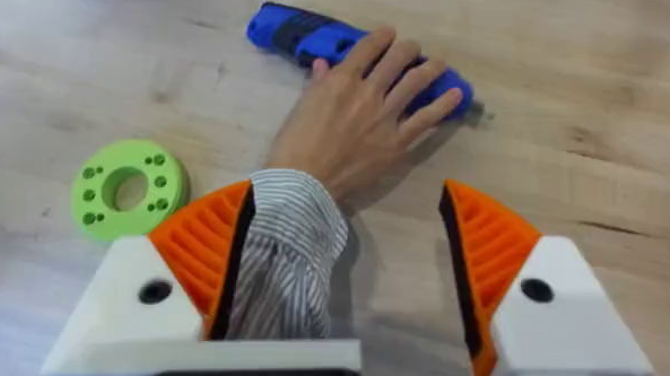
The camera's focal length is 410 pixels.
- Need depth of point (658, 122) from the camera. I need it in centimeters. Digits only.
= 37.2
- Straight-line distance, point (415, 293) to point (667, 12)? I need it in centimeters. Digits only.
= 33.5
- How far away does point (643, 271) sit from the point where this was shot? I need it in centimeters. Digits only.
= 41.2
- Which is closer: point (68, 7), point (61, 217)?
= point (68, 7)
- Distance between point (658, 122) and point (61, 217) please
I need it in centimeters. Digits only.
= 58.2
